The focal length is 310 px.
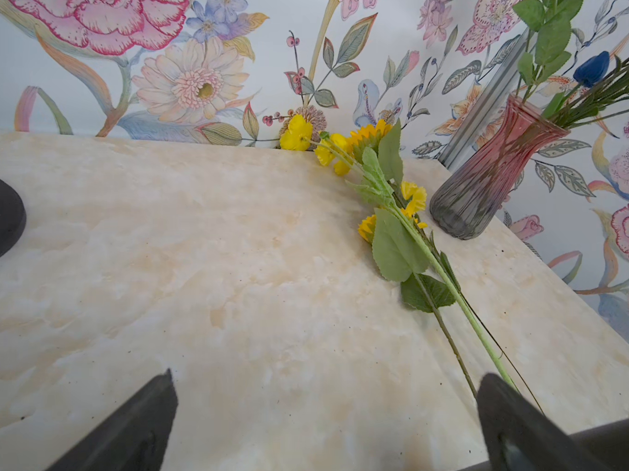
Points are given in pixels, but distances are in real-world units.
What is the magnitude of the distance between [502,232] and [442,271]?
0.350 metres

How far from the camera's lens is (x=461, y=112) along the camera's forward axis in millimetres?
725

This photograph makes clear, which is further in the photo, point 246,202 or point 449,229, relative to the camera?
point 449,229

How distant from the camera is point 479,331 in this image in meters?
0.340

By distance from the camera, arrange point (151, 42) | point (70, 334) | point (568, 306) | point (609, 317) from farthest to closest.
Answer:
point (609, 317) → point (568, 306) → point (151, 42) → point (70, 334)

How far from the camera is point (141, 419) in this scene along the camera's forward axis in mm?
83

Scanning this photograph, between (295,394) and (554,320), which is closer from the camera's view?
(295,394)

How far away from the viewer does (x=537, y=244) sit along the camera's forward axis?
690 mm

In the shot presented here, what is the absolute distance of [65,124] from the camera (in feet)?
1.229

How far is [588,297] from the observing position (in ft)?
2.050

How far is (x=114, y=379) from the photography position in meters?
0.226

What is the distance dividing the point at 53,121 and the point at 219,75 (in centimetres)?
19.8

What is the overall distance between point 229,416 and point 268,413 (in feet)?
0.095

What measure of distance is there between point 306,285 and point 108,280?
0.181 m

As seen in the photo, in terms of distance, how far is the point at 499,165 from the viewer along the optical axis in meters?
0.464

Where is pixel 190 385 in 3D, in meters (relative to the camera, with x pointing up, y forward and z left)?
(-0.104, 0.240, 0.091)

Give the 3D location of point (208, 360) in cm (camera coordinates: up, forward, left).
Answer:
(-9.2, 25.7, 8.4)

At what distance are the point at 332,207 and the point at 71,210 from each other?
301 millimetres

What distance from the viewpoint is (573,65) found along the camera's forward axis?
59.6 centimetres

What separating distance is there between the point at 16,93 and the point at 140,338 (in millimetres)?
294

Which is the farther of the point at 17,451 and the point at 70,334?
the point at 70,334

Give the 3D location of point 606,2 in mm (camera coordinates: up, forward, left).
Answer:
(419, 544, -560)

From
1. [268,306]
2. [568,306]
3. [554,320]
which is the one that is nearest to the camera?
[268,306]
